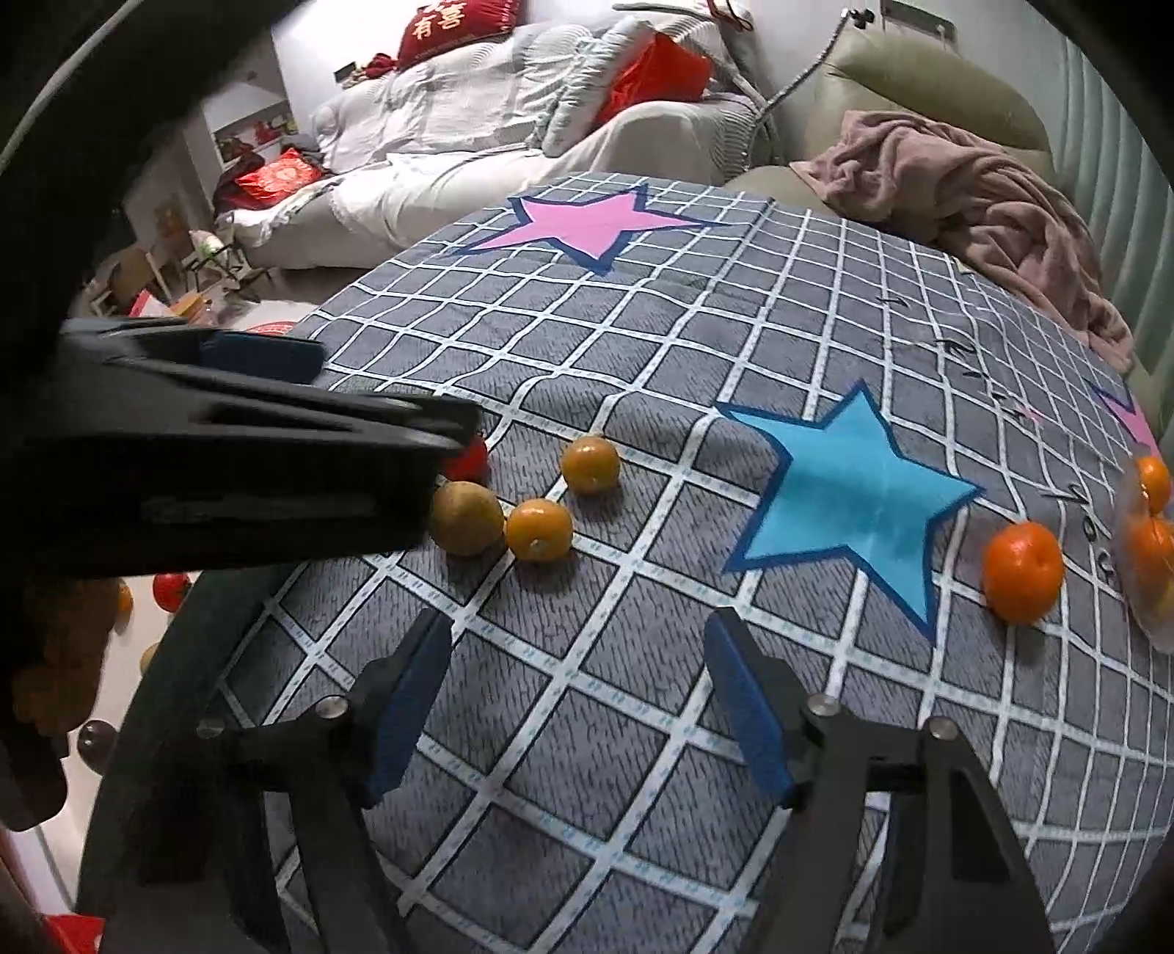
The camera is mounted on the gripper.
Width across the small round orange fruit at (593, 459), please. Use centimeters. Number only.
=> 2.1
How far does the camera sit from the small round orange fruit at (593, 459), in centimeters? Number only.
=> 16.0
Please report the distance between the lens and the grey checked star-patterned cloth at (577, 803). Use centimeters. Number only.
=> 10.6
